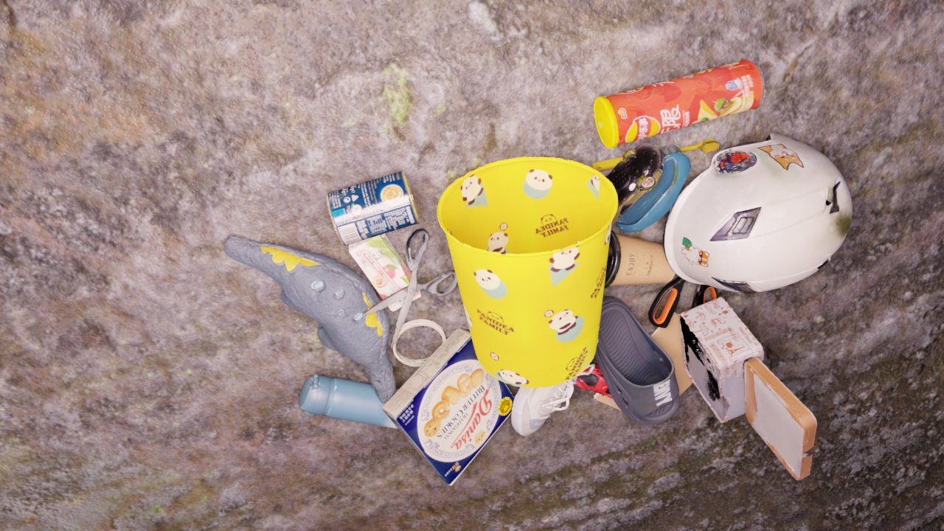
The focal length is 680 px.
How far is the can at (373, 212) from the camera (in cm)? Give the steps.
Edges: (332, 221), (412, 196)
Physical span parallel to the image plane ≈ 11.4 cm
Span in the image = √((412 - 332)² + (221 - 196)²) = 84 px
Depth = focal length · physical span / span in the image = 680 · 11.4 / 84 = 92.3 cm
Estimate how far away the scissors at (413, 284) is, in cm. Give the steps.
Edges: (429, 236), (365, 313)
Physical span parallel to the image plane ≈ 14.4 cm
Span in the image = √((429 - 365)² + (313 - 236)²) = 100 px
Depth = focal length · physical span / span in the image = 680 · 14.4 / 100 = 97.9 cm
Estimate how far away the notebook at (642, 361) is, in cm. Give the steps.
Edges: (600, 318), (677, 410)
Physical span parallel to the image plane ≈ 21.3 cm
Span in the image = √((677 - 600)² + (410 - 318)²) = 120 px
Depth = focal length · physical span / span in the image = 680 · 21.3 / 120 = 120.7 cm
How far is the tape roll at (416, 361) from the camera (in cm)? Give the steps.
Edges: (392, 338), (446, 338)
Physical span parallel to the image plane ≈ 8.6 cm
Span in the image = 446 - 392 = 54 px
Depth = focal length · physical span / span in the image = 680 · 8.6 / 54 = 108.3 cm
